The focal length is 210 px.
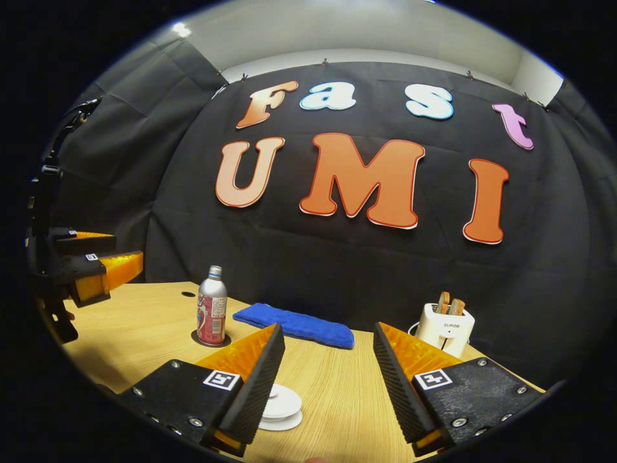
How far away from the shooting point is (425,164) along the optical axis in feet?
1.697

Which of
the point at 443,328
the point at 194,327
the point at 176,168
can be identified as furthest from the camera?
the point at 176,168

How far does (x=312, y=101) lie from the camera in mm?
700

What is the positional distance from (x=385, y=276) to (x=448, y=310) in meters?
0.226

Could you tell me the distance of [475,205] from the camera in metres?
0.452

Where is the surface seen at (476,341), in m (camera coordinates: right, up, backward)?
(0.553, -0.420, -0.409)

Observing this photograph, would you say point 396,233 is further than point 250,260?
No

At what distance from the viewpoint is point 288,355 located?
40.1cm

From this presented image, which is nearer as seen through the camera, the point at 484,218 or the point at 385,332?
the point at 385,332

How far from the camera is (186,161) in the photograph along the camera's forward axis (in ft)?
2.821

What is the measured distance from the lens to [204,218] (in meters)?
0.768

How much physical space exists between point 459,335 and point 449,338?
23 millimetres

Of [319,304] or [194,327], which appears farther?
[319,304]

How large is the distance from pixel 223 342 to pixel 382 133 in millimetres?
828

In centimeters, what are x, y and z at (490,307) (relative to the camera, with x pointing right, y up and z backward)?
(56.9, -27.2, -41.0)

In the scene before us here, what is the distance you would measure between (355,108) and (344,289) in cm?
73.9

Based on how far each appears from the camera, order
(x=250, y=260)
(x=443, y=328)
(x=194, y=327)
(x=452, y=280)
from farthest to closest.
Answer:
(x=250, y=260)
(x=452, y=280)
(x=194, y=327)
(x=443, y=328)

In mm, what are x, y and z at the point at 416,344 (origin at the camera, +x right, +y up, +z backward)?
(67, -83, -99)

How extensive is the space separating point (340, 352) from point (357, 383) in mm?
151

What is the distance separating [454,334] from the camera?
290 mm

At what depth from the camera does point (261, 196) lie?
697mm

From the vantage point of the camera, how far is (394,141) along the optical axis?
1.822ft

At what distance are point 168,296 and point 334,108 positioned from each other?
990 mm
